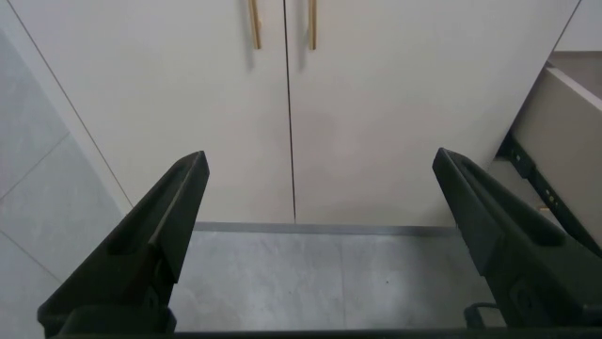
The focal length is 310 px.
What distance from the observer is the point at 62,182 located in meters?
0.594

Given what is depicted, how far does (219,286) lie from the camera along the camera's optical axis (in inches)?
32.05

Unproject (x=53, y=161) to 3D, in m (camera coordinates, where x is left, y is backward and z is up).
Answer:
(0.462, -0.570, 0.018)

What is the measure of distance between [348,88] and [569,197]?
0.392m

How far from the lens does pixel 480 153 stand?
629 mm

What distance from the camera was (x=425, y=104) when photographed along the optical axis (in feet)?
1.803

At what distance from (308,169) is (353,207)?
0.579 feet

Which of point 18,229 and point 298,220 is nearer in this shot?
point 18,229

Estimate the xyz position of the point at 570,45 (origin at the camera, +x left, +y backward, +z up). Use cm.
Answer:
(-42.2, -47.3, 19.5)

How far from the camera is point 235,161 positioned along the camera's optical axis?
2.159ft

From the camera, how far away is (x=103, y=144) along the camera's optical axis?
24.71 inches

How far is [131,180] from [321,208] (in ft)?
1.481

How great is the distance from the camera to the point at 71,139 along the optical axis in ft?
2.002

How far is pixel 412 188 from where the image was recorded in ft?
2.330

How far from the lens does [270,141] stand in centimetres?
61.9

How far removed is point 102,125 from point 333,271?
64.6cm

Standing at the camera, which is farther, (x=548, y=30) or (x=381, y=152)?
(x=381, y=152)

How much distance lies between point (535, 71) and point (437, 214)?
0.391 meters

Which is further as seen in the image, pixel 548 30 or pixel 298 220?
pixel 298 220

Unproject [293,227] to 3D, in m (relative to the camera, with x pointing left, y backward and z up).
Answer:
(0.017, -0.921, -0.167)

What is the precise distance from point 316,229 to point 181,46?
62.0 centimetres
